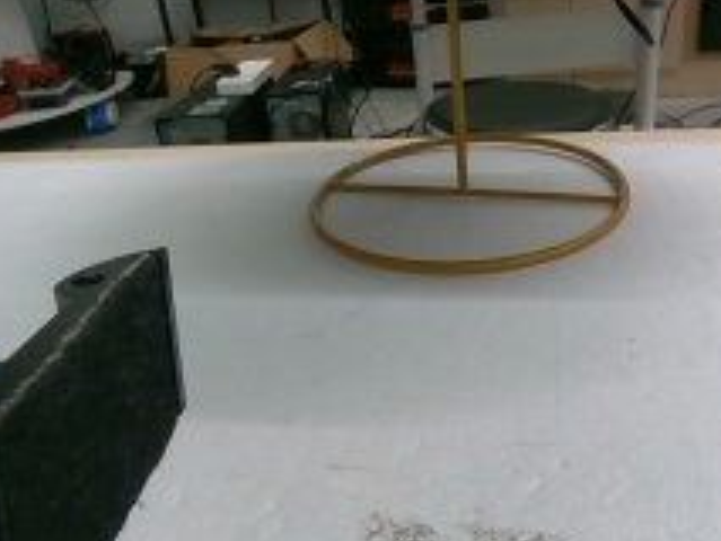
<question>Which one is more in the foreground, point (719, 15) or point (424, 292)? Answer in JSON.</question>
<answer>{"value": "point (424, 292)"}</answer>
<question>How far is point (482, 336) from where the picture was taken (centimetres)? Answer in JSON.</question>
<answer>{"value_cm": 26.2}</answer>
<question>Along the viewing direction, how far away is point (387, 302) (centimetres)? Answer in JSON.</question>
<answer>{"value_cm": 29.0}</answer>
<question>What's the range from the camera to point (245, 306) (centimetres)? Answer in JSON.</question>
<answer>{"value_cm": 30.3}</answer>
